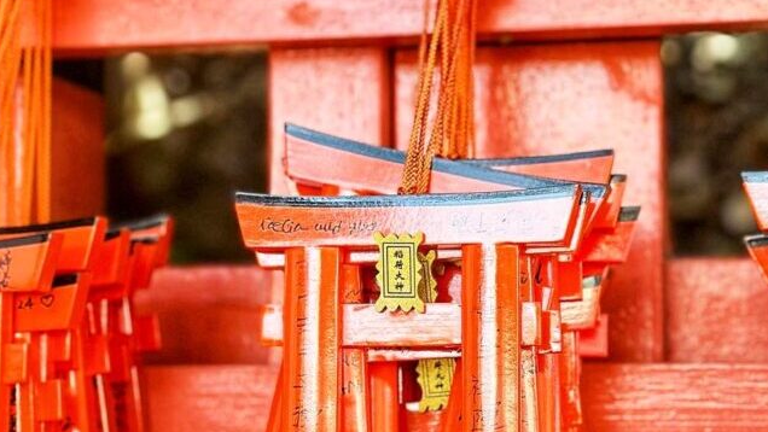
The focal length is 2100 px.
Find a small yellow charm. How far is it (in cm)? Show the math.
Location: (400, 273)
Opposite edges: (397, 234), (402, 311)
Size in the image = √((402 − 397)² + (311 − 234)²) = 77 px
True size ≈ 3.6 cm
Distance = focal length × true size / size in the image = 2100 × 3.6 / 77 = 98.2 cm
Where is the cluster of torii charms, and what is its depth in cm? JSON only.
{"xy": [436, 360], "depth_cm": 101.1}
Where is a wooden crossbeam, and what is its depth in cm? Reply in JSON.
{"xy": [623, 403], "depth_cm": 113.1}
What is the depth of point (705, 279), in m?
1.166
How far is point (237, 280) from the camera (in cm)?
121.9
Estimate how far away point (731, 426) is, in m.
1.122
